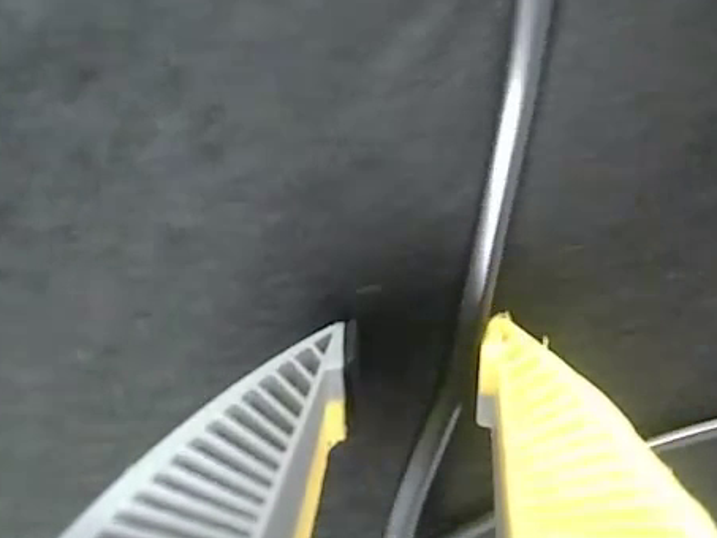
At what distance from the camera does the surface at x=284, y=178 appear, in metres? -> About 0.124 m
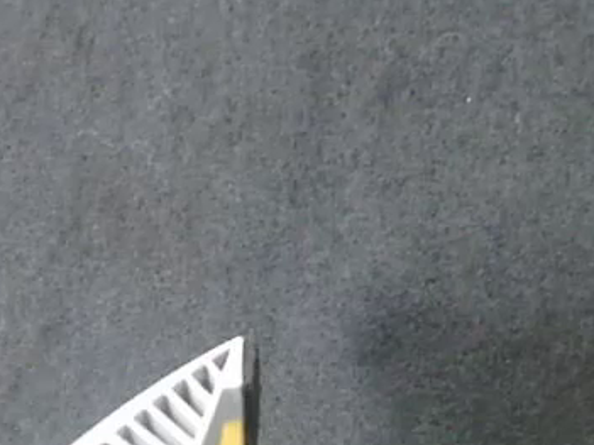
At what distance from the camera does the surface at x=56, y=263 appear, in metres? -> About 0.167 m
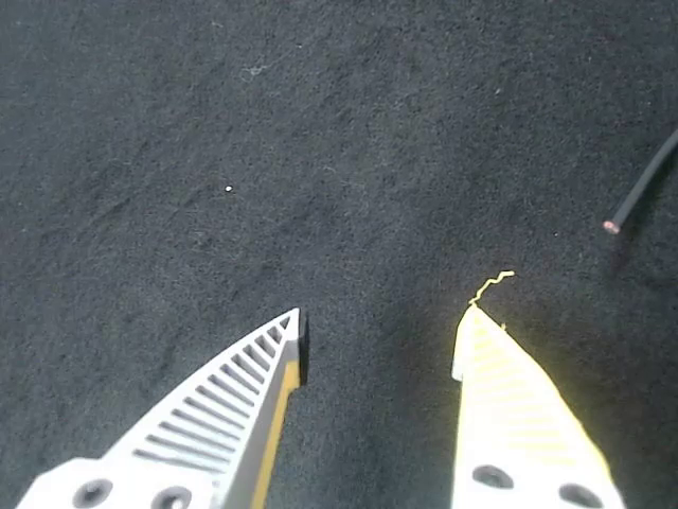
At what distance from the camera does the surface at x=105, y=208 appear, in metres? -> About 0.194 m
